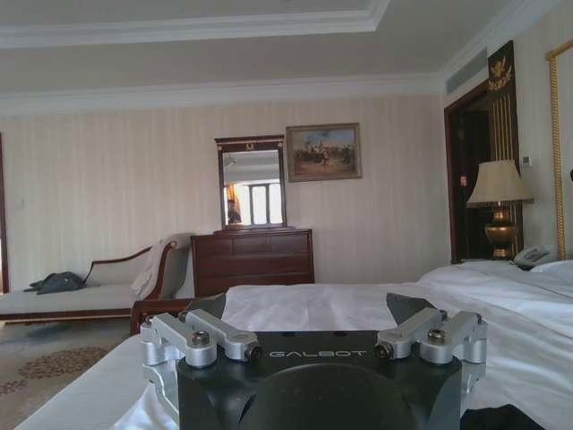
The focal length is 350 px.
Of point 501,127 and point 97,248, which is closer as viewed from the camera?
point 501,127

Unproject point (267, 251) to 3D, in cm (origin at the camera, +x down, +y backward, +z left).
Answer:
(30.0, -336.0, 19.0)

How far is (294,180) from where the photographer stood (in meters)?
3.826

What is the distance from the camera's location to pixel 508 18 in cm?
268.4

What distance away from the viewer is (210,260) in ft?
11.004

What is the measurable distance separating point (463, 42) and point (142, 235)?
12.063 ft

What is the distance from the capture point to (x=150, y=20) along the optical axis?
2.734 meters

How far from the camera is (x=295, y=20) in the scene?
9.267 ft

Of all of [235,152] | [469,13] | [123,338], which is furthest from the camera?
[235,152]

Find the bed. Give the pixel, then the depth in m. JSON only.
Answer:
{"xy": [358, 305], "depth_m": 1.365}

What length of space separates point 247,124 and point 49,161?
2174 millimetres

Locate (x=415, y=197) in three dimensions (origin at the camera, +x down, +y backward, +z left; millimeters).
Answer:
(-243, -3854, -1408)

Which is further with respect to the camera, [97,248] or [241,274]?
[97,248]

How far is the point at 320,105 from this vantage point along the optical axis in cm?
383.5

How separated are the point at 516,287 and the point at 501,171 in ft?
5.037

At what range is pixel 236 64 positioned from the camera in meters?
3.341

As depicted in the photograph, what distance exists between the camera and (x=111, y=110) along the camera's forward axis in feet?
12.454

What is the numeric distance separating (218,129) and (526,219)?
9.739 feet
